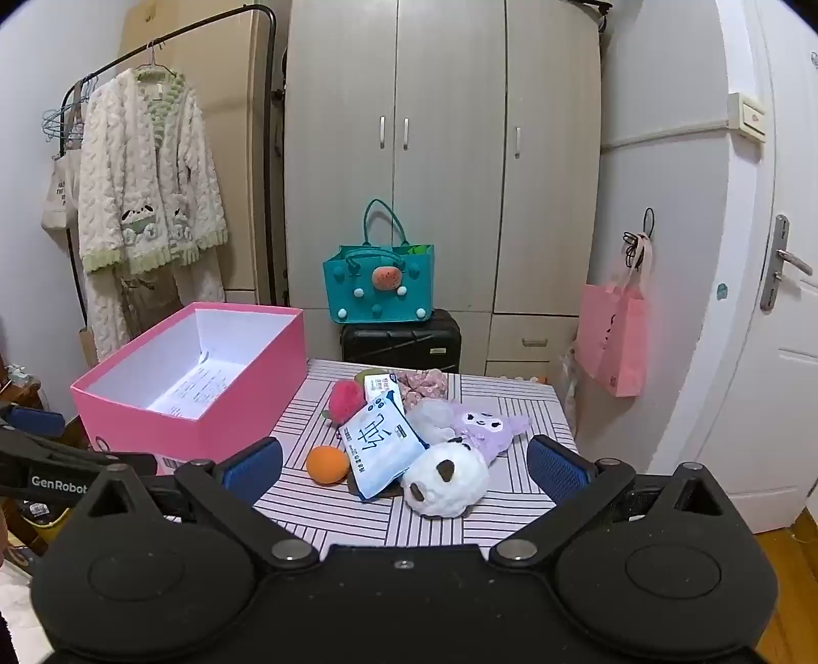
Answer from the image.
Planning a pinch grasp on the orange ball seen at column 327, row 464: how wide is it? Approximately 1.8 inches.
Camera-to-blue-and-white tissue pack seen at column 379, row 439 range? Approximately 15.1 inches.
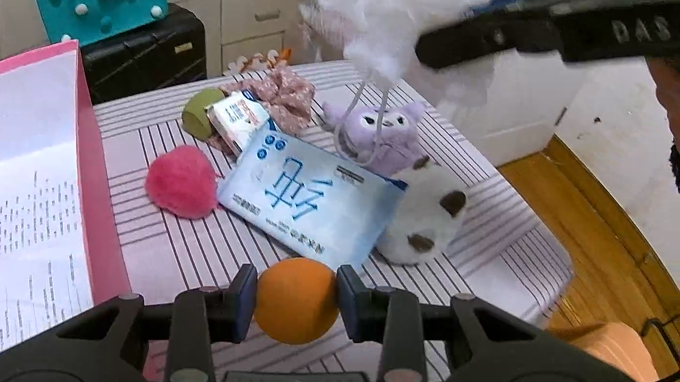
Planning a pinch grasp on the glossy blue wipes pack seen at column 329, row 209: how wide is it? Approximately 2.8 inches.
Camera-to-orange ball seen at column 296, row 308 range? Approximately 5.4 inches.
